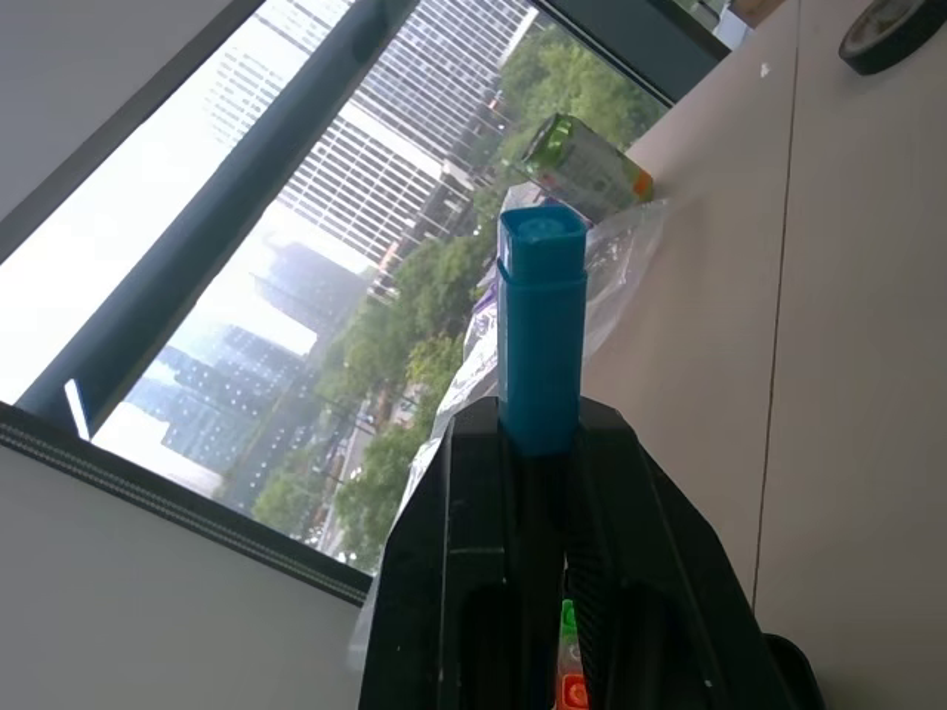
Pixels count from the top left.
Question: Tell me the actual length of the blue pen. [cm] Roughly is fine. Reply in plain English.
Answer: Lengthwise, the blue pen comes in at around 3 cm.

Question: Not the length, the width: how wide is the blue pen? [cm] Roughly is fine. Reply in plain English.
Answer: The real-world width of the blue pen is close to 1 cm.

